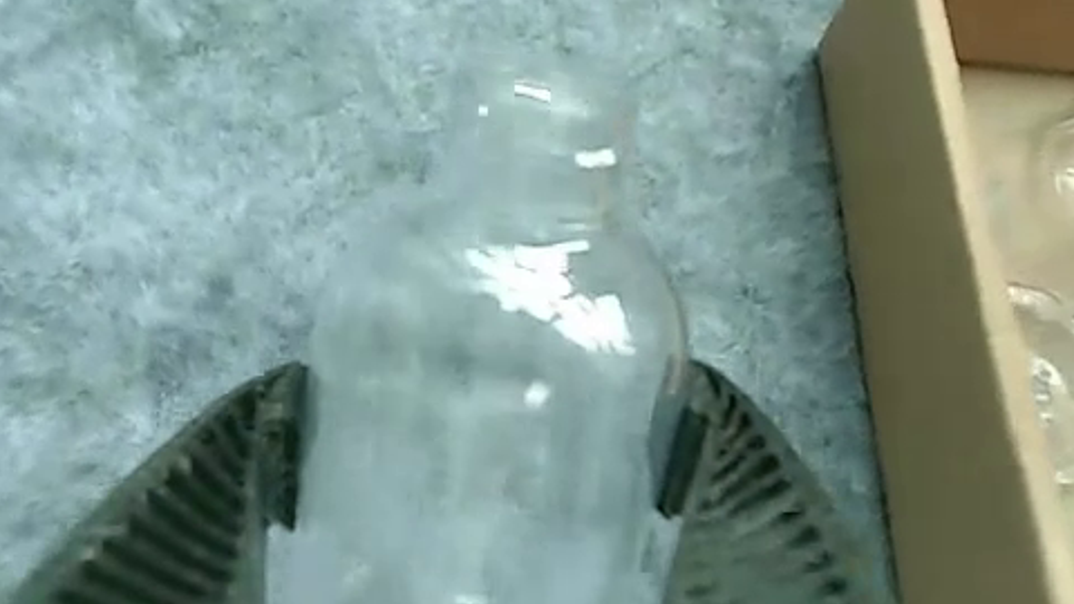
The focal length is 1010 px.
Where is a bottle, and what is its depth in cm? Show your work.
Position in the image: (500, 341)
Endpoints: (311, 385), (649, 427)
Size in pixels = sqrt((649 - 311)**2 + (427 - 385)**2) = 341 px
Actual size ~ 4.3 cm
Distance from the camera = focal length * actual size / size in pixels = 1010 * 4.3 / 341 = 12.7 cm
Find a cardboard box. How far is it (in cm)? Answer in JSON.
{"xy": [976, 16], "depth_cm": 20.9}
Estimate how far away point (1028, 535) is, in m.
0.14
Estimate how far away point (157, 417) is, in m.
0.17
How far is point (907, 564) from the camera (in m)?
0.17
